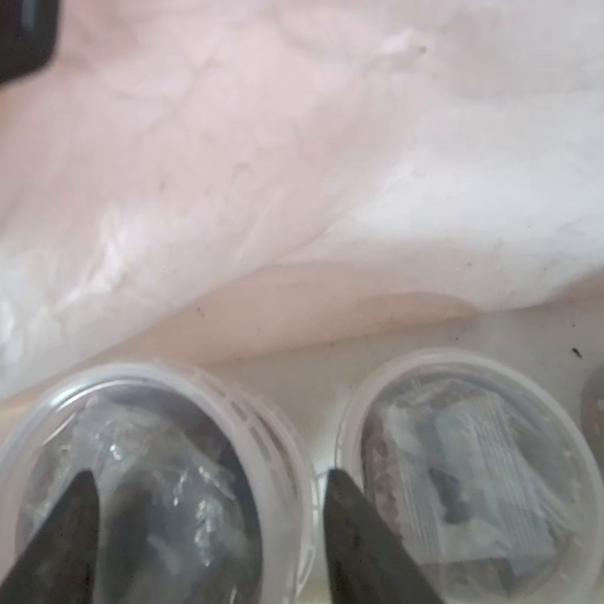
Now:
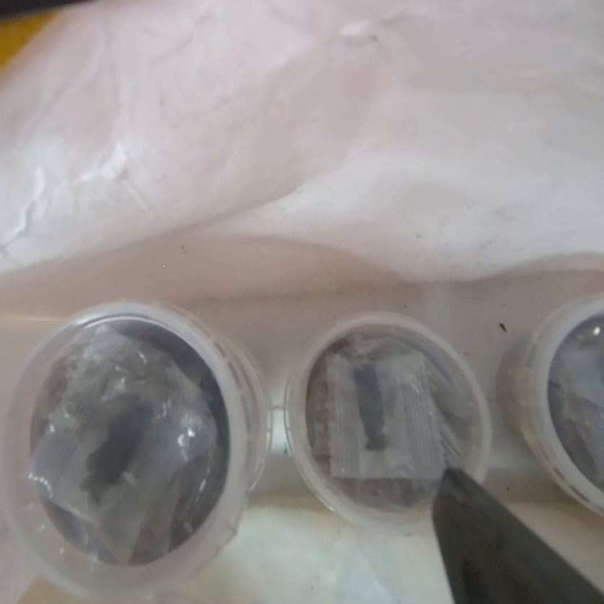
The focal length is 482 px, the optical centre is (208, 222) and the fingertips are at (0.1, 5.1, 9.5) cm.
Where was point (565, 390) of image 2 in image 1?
out of view
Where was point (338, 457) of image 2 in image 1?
[410, 536]
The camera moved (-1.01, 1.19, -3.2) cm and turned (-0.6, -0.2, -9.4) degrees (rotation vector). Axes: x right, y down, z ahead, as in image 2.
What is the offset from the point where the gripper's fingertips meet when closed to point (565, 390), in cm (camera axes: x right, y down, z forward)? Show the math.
In image 1: out of view, so can't triangulate
Depth ≈ 17.2 cm
Right of the camera ≈ 12.8 cm
Down from the camera ≈ 5.6 cm
Offset = (right, down, depth) − fingertips = (12.8, 5.6, 17.2) − (0.1, 5.1, 9.5) = (12.7, 0.5, 7.7) cm
Would closing now pinch that exact spot? no
